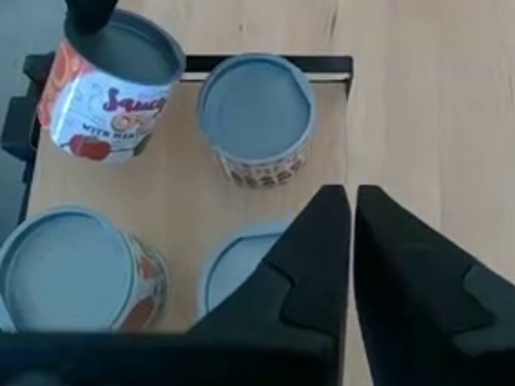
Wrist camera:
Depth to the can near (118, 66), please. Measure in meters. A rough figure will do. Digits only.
0.31

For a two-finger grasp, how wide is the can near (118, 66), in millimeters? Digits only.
60

